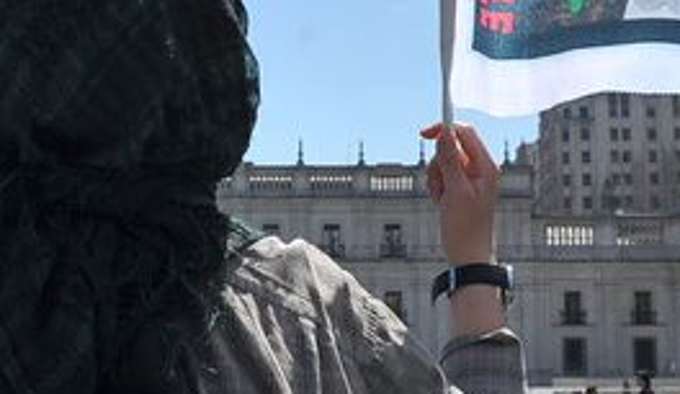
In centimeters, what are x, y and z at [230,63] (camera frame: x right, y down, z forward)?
(-14, -17, 173)

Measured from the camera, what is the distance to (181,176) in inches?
65.9

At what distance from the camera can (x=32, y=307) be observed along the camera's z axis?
4.97 feet

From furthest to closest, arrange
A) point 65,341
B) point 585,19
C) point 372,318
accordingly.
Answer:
point 585,19, point 372,318, point 65,341

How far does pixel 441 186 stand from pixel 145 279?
81 centimetres

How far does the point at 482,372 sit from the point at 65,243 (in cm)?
73

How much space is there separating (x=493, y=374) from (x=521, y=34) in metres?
2.92

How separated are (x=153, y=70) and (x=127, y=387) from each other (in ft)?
1.28

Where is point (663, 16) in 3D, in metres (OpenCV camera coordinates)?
(1.17, -0.66, 4.98)

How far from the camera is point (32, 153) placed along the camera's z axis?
5.18 feet

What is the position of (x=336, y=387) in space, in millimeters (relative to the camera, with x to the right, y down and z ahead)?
(-6, 243, 1720)

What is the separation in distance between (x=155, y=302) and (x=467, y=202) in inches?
30.4

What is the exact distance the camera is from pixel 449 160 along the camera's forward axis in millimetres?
2273

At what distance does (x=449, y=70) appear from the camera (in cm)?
340

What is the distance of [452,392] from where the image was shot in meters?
1.86

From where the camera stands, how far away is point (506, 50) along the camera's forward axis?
15.6ft

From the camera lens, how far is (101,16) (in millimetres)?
1601

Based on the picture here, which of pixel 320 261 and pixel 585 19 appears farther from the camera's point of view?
pixel 585 19

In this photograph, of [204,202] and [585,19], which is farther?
[585,19]

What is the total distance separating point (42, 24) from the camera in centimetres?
159

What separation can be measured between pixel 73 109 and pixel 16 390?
0.35 meters

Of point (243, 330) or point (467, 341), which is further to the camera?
point (467, 341)

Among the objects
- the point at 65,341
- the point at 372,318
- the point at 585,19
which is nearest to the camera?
the point at 65,341
